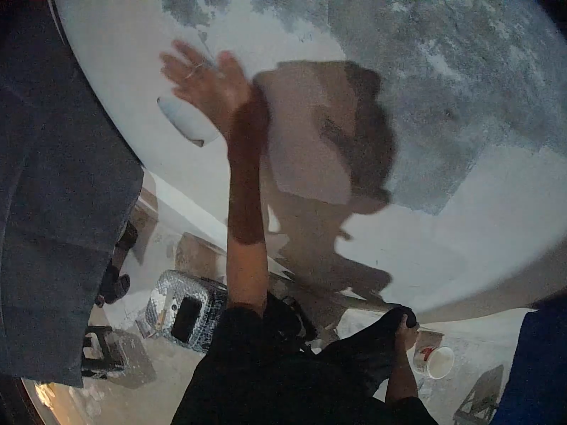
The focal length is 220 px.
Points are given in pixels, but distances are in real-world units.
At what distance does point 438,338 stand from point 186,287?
1.374 m

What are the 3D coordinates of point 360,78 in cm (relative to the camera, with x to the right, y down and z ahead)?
(6.4, -11.4, 15.1)

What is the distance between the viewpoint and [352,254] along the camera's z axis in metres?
0.444

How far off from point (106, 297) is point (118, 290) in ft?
0.451

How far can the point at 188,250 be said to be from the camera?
1.236 meters

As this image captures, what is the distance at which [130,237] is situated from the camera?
1283mm

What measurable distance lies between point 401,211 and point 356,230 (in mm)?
110

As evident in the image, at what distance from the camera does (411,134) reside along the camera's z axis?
172mm

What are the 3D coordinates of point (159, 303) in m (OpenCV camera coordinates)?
(-0.483, 0.347, 0.694)

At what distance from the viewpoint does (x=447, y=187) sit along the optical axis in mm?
195

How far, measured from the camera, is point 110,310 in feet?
3.481

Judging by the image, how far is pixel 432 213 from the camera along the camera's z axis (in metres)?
0.239

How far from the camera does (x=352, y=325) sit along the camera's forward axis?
3.240 ft

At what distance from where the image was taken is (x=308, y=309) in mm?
1022

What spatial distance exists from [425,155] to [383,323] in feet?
2.153

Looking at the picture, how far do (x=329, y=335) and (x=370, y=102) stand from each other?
1.103m

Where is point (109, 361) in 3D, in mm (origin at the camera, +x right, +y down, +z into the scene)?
(-1142, 951, 813)
